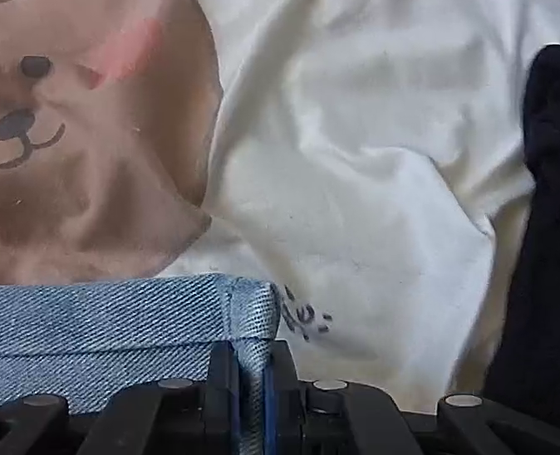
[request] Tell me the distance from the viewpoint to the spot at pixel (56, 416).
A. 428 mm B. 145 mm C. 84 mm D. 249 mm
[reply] C. 84 mm
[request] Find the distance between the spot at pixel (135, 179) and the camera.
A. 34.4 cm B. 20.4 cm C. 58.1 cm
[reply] B. 20.4 cm
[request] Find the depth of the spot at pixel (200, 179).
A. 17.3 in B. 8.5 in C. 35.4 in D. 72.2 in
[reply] B. 8.5 in
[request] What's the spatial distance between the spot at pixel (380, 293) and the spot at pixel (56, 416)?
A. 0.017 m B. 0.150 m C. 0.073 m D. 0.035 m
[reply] B. 0.150 m
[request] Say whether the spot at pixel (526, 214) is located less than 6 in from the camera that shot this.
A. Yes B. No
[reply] B. No
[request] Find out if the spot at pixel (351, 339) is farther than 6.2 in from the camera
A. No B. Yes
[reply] B. Yes
